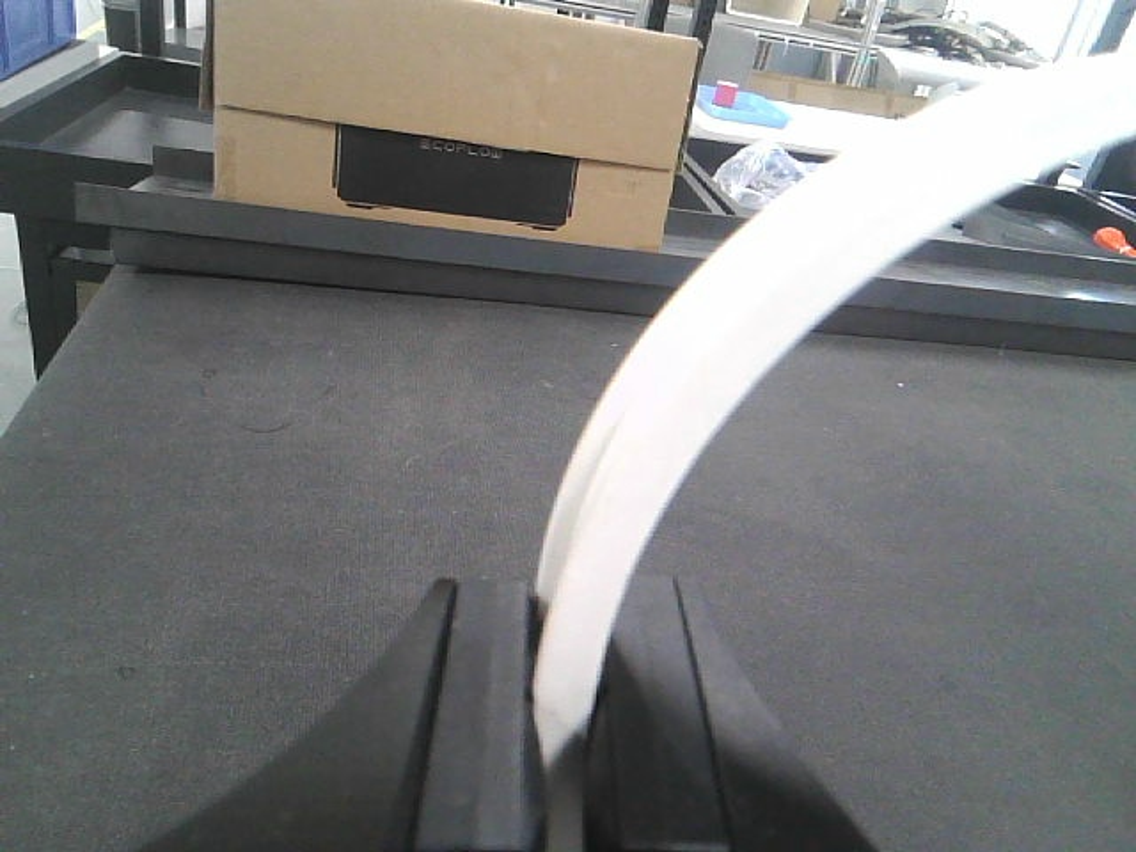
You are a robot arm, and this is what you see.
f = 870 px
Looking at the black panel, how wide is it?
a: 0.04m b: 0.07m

b

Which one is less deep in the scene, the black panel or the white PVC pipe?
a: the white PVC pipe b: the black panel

a

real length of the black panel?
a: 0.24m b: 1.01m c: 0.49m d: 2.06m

a

